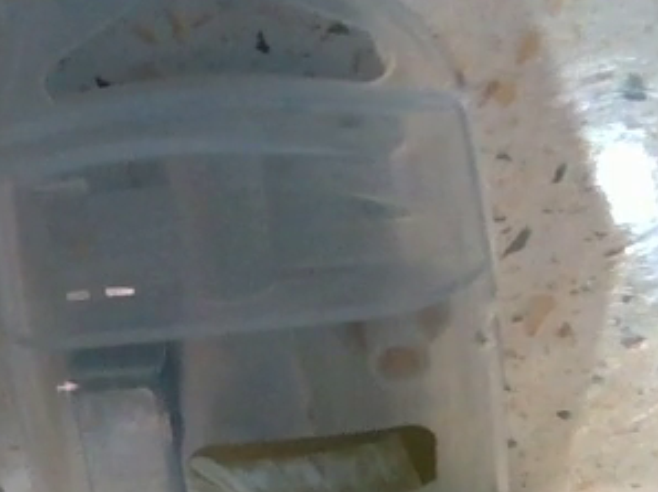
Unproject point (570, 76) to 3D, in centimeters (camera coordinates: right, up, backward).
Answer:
(2.2, 1.5, -8.2)

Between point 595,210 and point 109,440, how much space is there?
5.2cm

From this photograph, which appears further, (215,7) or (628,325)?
(628,325)

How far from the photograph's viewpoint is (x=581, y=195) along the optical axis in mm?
88

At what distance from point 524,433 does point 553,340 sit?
0.01m

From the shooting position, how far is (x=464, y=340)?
84 mm

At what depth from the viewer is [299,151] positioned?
0.235 feet

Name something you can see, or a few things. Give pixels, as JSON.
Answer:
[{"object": "small clear plastic case", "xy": [239, 367]}]

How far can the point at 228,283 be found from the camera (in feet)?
0.24

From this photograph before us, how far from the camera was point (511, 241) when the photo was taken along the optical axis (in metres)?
0.09

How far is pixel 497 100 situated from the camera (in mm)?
82

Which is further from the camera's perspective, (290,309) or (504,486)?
(504,486)

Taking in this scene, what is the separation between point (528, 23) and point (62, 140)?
4.2 centimetres

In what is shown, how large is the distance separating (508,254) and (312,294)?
25mm

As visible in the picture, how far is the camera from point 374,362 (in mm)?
76

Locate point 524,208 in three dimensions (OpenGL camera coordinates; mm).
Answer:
(19, 4, -88)

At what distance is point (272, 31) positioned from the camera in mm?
77

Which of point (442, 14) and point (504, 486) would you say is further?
point (504, 486)
